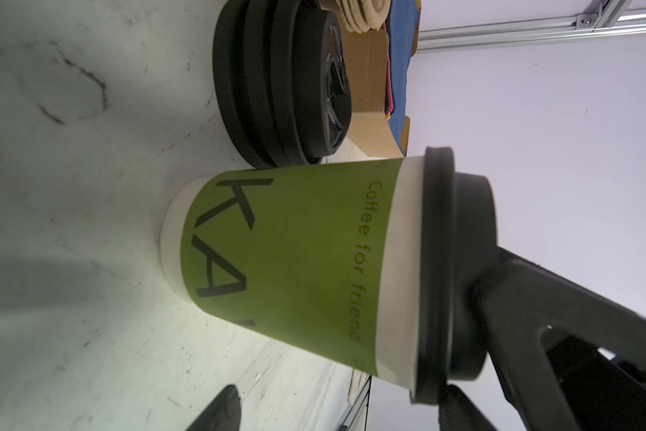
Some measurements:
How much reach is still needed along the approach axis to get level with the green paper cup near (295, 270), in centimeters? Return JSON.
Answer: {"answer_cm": 1.6}
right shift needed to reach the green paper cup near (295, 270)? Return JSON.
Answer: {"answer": false}
